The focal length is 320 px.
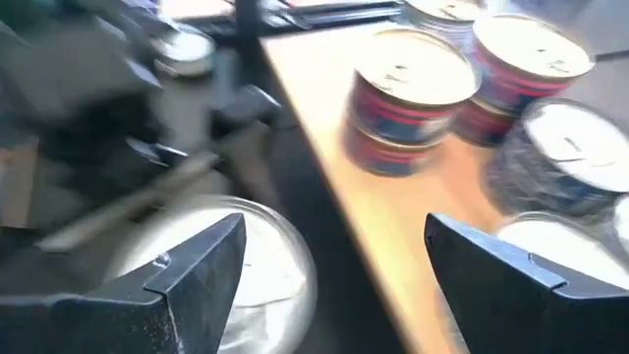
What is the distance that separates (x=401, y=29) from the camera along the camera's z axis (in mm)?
243

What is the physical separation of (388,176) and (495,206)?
8.9 centimetres

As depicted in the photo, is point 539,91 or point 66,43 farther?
point 539,91

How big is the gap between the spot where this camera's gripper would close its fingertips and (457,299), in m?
0.039

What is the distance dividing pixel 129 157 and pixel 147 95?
0.117 feet

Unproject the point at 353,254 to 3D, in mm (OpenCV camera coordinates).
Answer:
(48, 92, 383)

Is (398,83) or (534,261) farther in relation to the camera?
(398,83)

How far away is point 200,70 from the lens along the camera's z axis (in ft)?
1.799

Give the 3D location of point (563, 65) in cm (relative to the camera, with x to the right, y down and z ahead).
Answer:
(18.8, -8.3, 23.8)

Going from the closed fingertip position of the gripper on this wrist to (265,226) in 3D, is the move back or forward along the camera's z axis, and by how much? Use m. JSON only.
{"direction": "forward", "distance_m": 0.054}

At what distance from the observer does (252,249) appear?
0.154 metres

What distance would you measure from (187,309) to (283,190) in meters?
0.363

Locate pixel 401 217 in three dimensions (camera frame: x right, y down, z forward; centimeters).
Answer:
(6.6, 3.1, 24.1)

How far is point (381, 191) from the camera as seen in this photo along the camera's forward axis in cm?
25.5

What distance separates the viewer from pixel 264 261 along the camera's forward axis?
151 mm

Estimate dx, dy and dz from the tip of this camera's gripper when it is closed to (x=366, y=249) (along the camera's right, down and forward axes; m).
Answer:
(0.027, 0.033, 0.117)

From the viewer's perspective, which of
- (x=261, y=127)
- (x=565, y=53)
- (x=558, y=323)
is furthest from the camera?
(x=565, y=53)

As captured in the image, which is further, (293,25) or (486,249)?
(293,25)

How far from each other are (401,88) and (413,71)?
0.021m

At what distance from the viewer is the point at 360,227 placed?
23.4 centimetres

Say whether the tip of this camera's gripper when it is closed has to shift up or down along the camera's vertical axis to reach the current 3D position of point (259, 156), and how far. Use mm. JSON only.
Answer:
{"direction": "up", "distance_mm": 30}

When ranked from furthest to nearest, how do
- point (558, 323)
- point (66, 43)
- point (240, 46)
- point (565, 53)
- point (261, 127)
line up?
point (240, 46) > point (565, 53) > point (261, 127) > point (66, 43) > point (558, 323)

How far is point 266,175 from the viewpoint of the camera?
19.0 cm

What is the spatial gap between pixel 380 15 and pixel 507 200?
616 mm

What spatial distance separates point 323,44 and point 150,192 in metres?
0.276

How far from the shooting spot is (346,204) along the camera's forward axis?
246 millimetres

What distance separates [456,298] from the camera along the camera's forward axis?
89 mm
